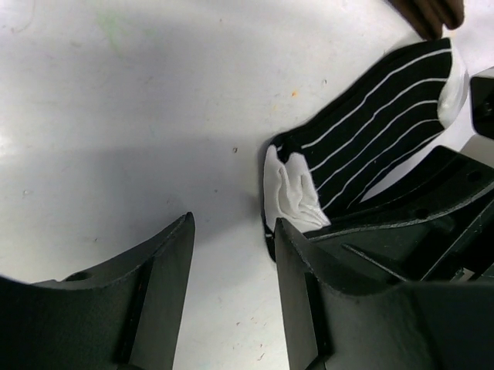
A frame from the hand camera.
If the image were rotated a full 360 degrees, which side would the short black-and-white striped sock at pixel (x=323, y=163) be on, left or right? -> right
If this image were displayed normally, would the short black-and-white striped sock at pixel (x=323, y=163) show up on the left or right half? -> right
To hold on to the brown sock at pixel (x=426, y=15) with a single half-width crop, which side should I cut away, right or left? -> left
